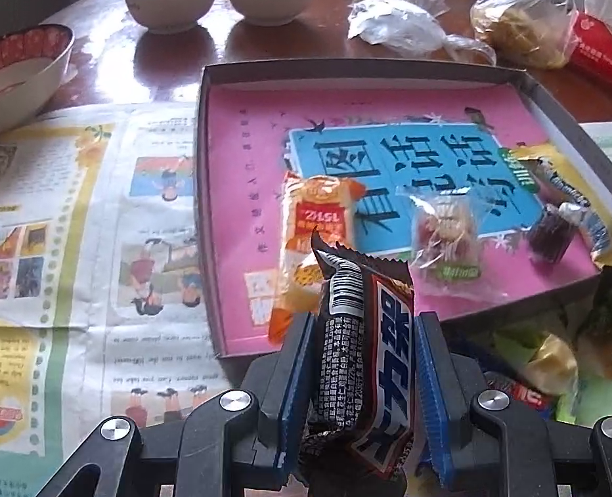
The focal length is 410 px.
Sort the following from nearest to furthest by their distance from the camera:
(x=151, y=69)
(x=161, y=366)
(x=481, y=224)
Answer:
(x=161, y=366), (x=481, y=224), (x=151, y=69)

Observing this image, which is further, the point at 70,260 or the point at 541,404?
the point at 70,260

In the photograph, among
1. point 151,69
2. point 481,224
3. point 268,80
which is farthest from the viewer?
point 151,69

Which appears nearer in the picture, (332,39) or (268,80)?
(268,80)

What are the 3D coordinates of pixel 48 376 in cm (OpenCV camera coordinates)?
(-13.4, 6.6, 17.0)

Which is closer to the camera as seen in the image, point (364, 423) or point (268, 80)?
point (364, 423)

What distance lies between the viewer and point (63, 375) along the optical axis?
172 millimetres

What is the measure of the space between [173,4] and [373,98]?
0.797ft

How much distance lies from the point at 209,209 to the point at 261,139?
7.3cm

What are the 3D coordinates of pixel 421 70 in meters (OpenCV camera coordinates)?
(0.098, -0.155, 0.318)

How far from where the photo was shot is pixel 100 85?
12.95 inches

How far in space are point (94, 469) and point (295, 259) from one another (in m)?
0.135

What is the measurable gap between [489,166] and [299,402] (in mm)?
253

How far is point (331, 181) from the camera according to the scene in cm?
22.2

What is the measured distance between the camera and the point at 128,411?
167 millimetres

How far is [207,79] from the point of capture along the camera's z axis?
0.281 meters

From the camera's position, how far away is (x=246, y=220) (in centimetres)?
22.9

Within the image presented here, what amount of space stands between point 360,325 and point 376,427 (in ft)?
0.092

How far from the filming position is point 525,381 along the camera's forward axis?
168 millimetres

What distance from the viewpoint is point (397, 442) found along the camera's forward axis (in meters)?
0.099

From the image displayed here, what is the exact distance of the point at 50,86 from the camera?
281 millimetres

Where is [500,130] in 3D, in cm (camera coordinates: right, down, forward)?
(16.4, -10.0, 30.6)

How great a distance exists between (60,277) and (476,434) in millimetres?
223
